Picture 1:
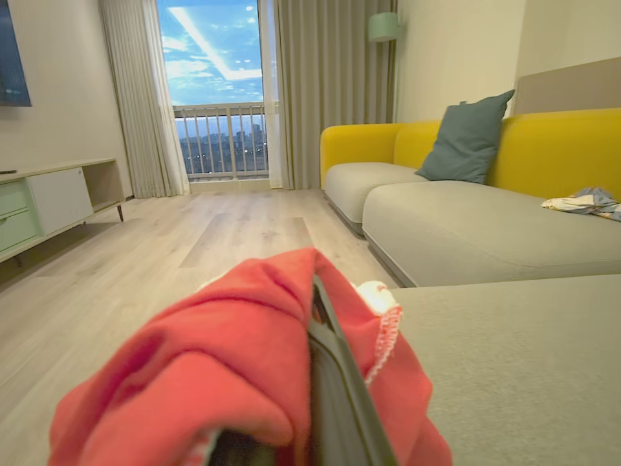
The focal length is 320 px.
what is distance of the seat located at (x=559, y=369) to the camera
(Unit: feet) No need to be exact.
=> 1ft
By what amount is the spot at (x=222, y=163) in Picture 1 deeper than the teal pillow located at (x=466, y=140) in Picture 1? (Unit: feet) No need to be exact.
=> 7ft
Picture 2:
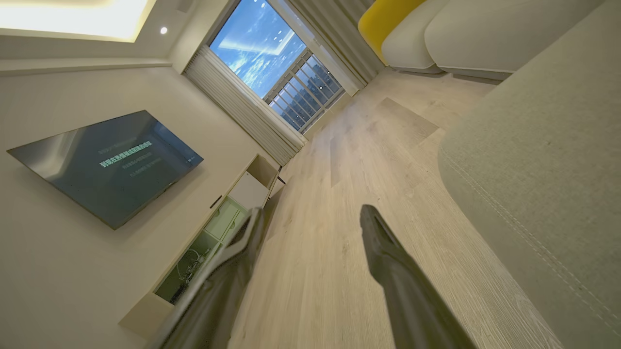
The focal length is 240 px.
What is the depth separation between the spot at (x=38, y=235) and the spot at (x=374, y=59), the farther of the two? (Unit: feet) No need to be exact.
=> 7ft
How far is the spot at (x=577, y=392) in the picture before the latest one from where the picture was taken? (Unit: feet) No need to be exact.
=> 1ft
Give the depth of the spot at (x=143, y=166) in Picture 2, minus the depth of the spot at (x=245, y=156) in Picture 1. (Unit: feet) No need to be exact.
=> -6ft
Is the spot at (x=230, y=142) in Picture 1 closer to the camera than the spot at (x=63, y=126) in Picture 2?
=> no
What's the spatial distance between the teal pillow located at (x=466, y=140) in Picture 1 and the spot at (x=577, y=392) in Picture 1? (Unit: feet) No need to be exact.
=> 5ft
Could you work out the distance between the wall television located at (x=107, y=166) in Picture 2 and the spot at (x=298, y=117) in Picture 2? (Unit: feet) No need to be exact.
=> 9ft
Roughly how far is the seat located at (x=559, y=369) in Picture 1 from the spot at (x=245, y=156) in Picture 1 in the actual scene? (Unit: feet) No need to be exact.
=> 12ft
